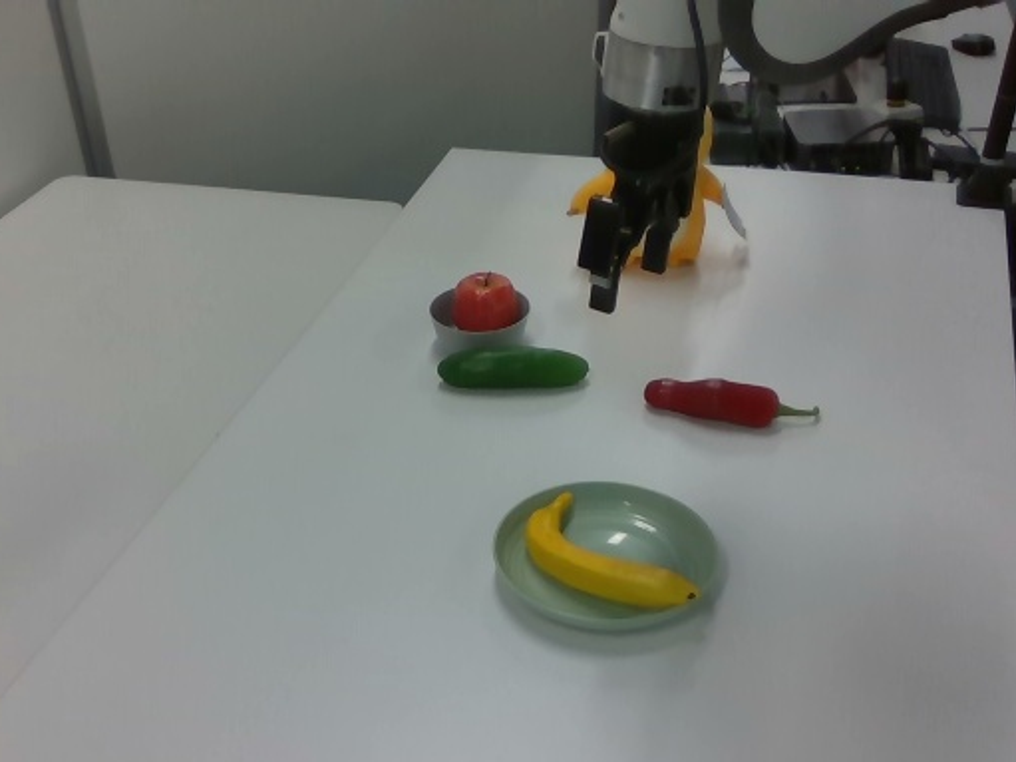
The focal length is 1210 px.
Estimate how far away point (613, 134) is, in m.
0.95
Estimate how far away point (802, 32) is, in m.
0.77
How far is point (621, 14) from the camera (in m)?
0.90
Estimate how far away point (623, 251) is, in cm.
98.3
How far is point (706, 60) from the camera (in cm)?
89.7
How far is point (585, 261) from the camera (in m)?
0.98
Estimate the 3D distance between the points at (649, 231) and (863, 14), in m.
0.31
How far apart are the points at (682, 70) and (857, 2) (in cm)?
15.4
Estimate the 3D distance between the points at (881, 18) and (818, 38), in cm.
4.0
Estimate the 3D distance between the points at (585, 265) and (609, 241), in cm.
3.1
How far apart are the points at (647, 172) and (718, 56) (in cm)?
9.8
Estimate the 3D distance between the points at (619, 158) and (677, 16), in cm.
11.7
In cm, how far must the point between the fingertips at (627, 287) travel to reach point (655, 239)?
5.2
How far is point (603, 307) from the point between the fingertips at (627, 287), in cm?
5.6
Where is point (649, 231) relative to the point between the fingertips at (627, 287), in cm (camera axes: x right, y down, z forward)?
2.1, -5.1, 1.1
